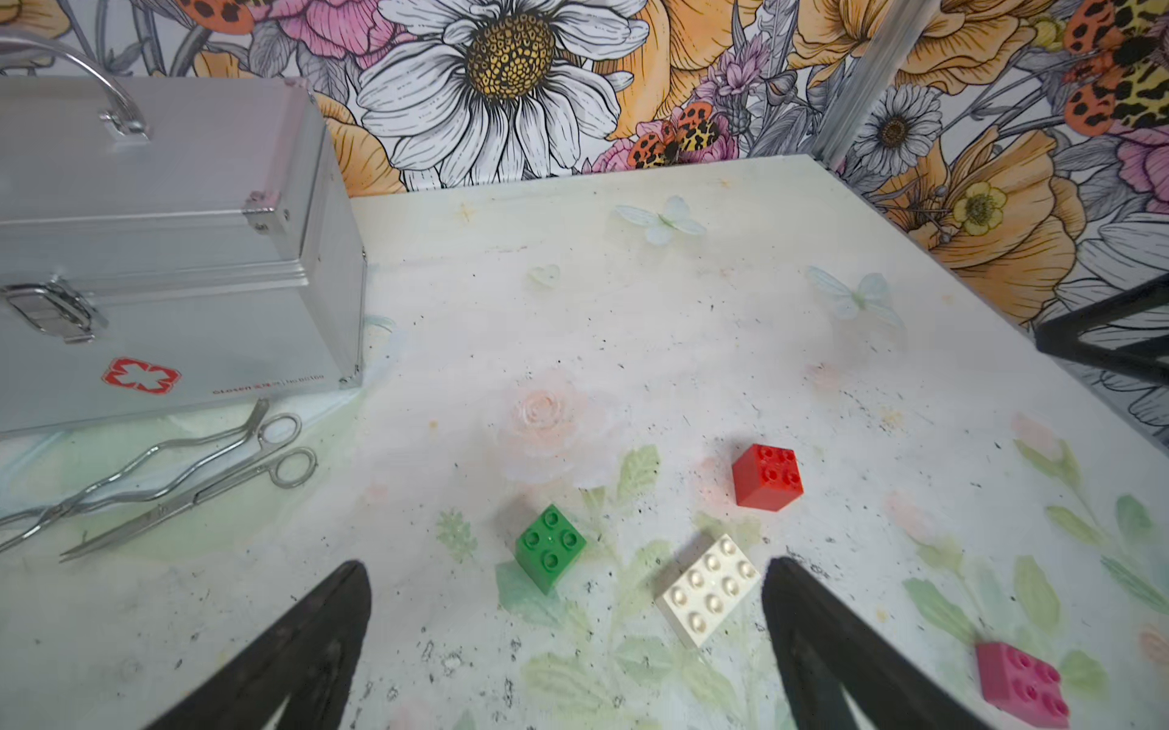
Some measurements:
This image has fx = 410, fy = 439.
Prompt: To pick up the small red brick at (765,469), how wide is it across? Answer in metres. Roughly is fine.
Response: 0.05m

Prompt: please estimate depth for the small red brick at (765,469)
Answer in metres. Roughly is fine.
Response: 0.29m

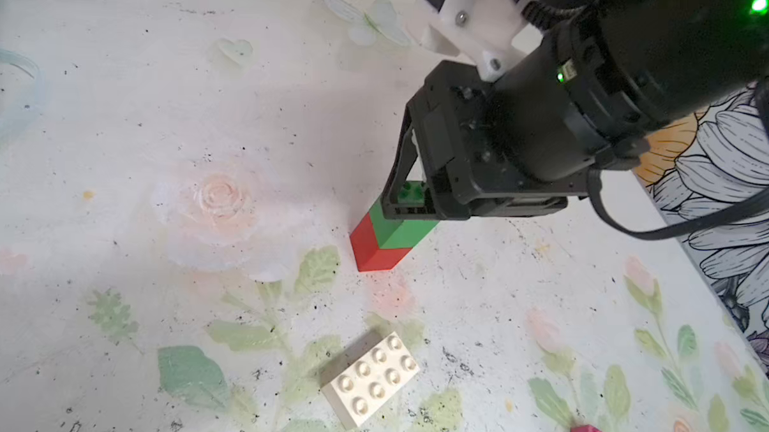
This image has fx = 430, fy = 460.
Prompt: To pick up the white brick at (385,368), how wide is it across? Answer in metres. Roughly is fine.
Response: 0.03m

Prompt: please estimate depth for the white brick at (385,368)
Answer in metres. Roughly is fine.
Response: 0.30m

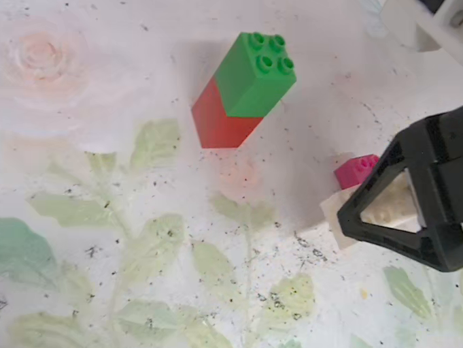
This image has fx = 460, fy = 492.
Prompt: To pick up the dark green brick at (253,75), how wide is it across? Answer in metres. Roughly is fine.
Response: 0.05m

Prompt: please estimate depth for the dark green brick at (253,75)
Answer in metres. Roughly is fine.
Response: 0.27m

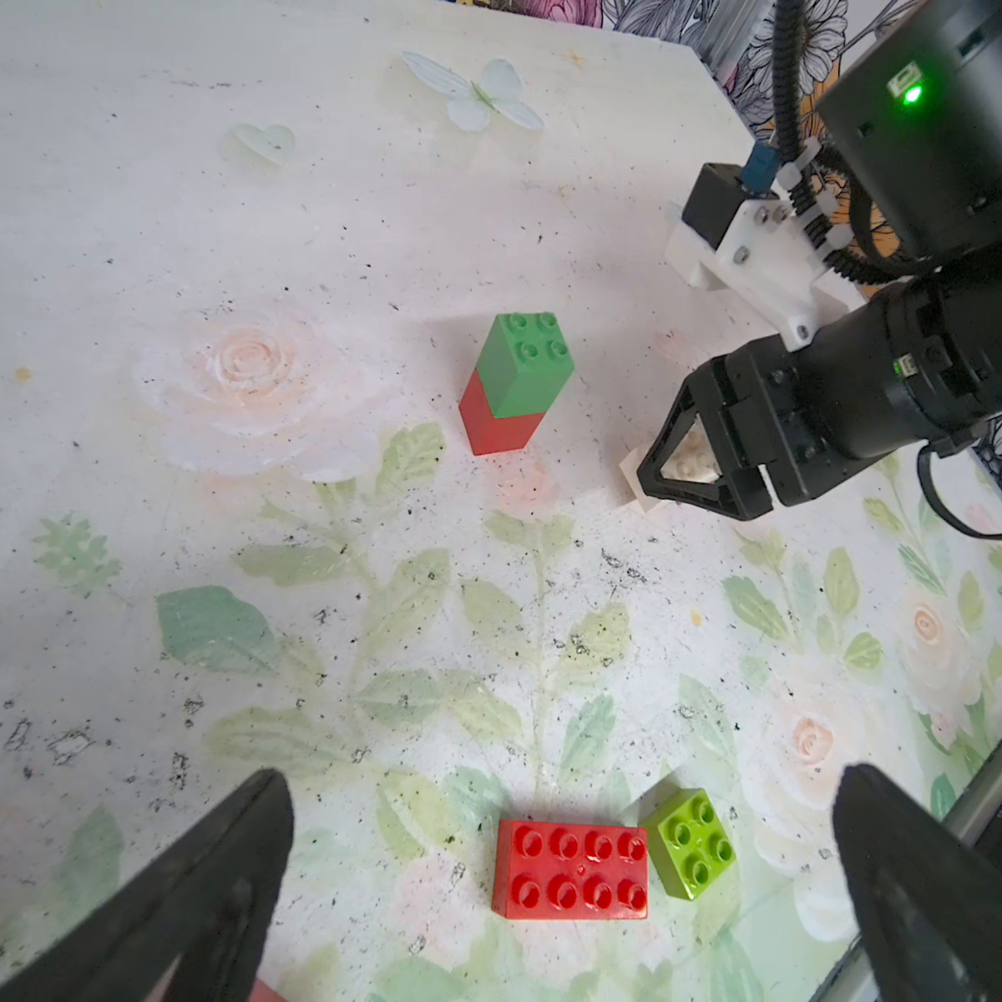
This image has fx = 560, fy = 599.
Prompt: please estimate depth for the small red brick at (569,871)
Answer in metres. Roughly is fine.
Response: 0.23m

